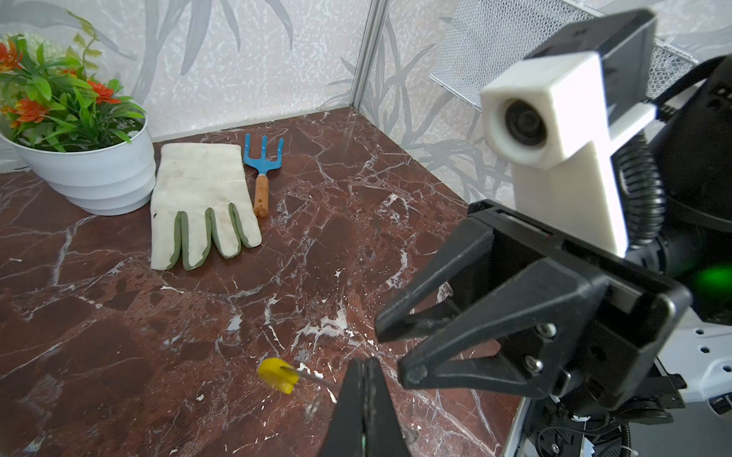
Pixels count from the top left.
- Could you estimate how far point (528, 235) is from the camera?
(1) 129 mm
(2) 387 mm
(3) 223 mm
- 1
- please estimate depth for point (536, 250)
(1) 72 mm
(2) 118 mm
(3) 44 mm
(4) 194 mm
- 2
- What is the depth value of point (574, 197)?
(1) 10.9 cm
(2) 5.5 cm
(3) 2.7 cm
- 1
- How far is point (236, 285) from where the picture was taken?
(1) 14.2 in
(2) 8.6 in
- 1
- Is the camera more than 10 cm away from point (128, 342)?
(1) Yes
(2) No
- 1
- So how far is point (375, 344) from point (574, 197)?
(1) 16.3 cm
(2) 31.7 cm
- 2
